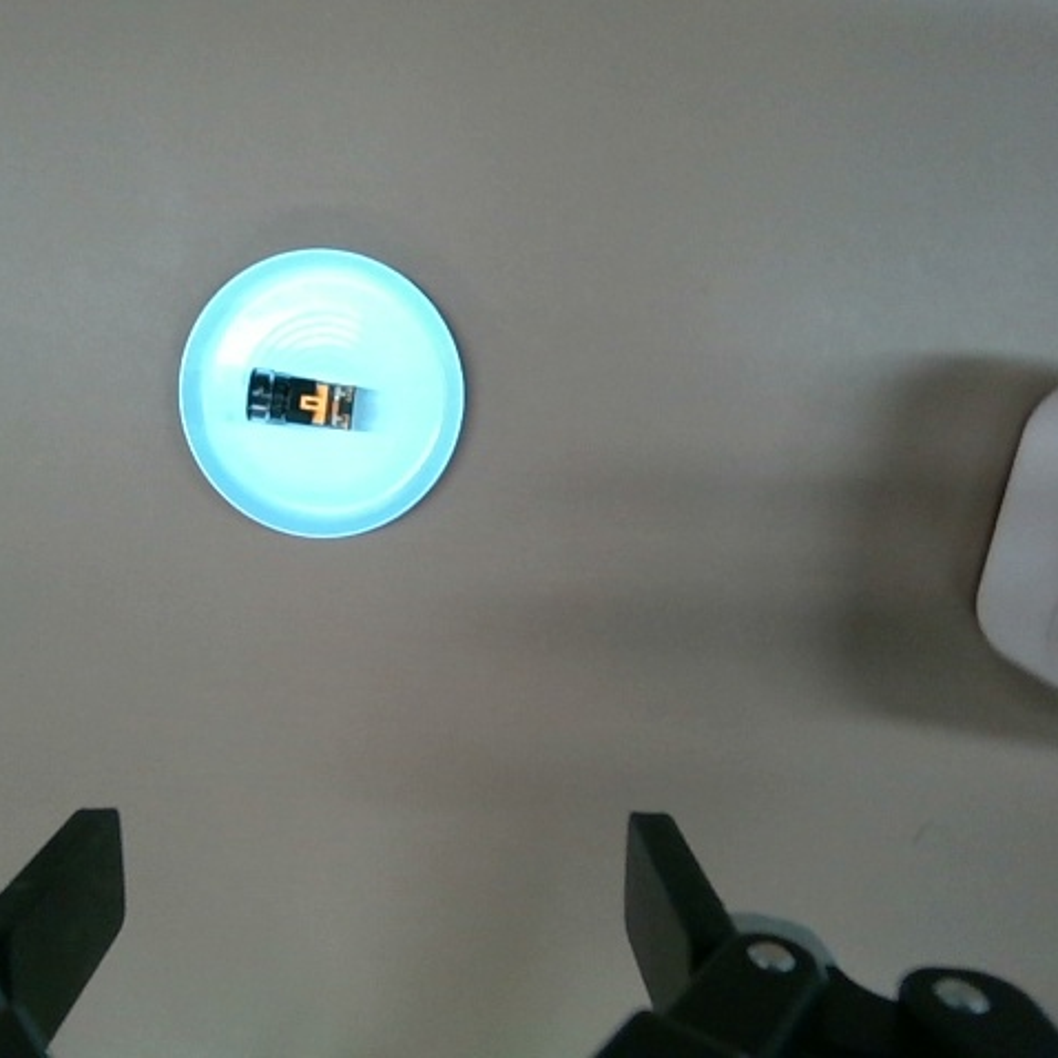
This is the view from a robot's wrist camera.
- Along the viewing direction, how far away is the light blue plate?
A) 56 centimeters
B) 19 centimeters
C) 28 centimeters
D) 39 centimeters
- A
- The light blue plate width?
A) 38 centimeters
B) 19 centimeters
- B
